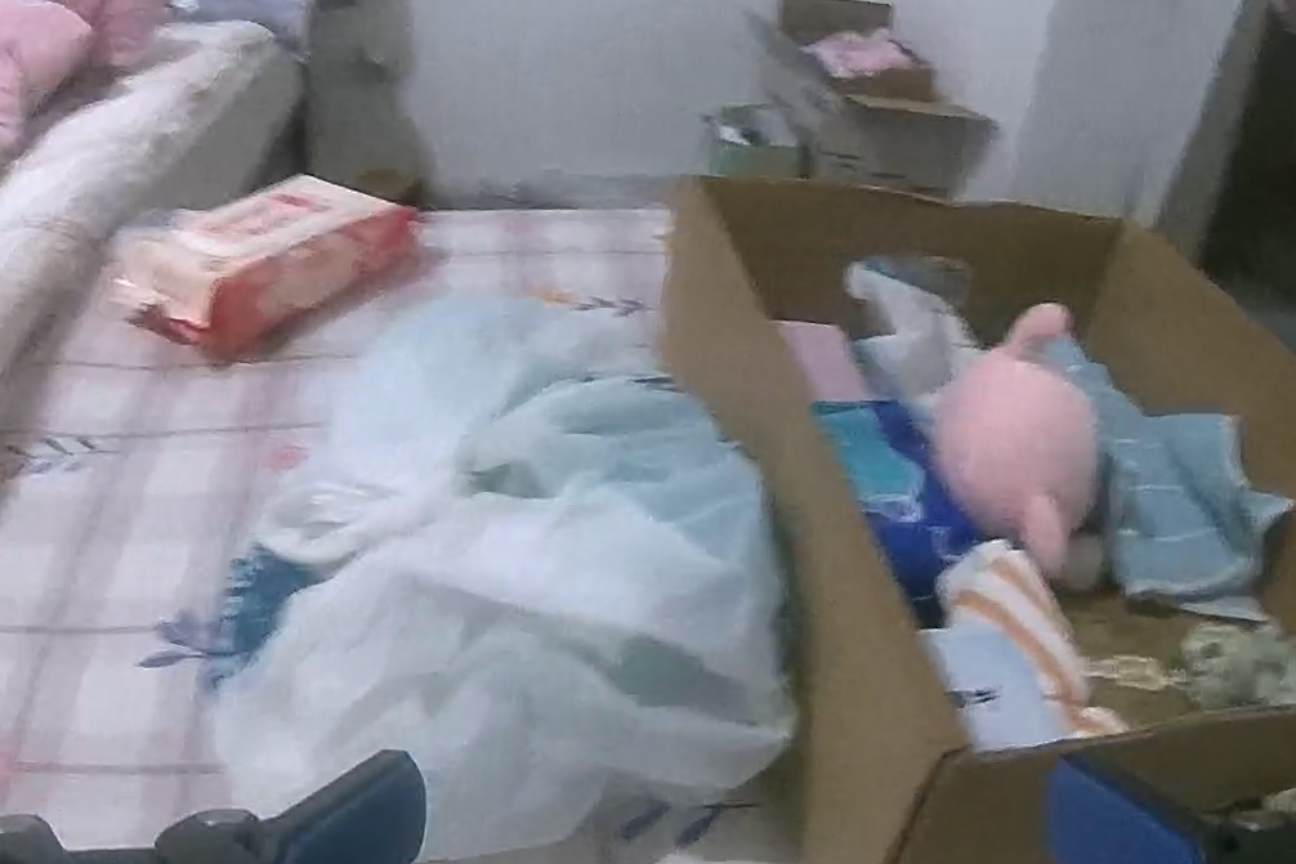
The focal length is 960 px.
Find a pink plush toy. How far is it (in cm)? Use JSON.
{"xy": [1017, 433], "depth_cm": 37.6}
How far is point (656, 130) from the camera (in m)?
1.96
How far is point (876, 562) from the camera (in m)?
0.24
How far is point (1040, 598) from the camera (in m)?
0.33
